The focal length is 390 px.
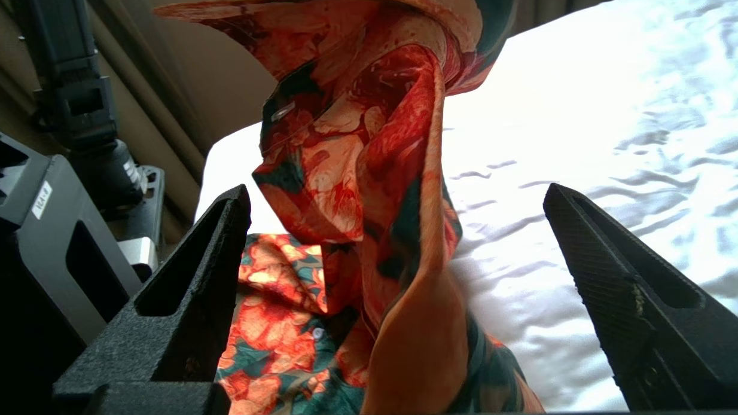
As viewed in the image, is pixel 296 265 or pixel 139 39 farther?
pixel 139 39

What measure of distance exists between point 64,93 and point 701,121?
2.907 ft

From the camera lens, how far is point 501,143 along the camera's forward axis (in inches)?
24.22

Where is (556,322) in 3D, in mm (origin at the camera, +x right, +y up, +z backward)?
(193, -119, -394)

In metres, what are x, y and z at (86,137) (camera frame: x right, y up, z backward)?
(-0.414, 0.103, -0.564)

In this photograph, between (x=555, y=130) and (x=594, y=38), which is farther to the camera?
(x=594, y=38)

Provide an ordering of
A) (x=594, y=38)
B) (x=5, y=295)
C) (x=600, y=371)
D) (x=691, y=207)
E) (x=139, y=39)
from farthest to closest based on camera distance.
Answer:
(x=139, y=39) > (x=594, y=38) > (x=691, y=207) > (x=600, y=371) > (x=5, y=295)

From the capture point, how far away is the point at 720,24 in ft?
2.272

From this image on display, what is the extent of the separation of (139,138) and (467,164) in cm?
119.6

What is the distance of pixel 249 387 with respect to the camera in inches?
16.16

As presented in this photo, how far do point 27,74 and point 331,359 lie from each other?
1.265 m

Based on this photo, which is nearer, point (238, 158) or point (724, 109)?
point (724, 109)

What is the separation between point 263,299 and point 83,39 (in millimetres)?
408

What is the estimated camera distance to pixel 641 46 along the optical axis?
70.4 centimetres

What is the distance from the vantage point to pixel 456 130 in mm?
664

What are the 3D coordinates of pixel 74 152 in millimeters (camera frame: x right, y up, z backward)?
(-445, 84, -580)

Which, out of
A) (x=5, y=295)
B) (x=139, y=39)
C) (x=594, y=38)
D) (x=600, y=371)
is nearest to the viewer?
(x=5, y=295)

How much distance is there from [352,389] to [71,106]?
1.744ft

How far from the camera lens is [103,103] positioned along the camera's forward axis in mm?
558

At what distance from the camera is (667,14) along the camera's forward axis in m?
0.758

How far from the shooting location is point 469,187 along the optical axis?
566 millimetres

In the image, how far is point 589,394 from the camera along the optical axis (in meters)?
0.341

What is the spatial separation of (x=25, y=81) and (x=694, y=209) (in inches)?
61.36
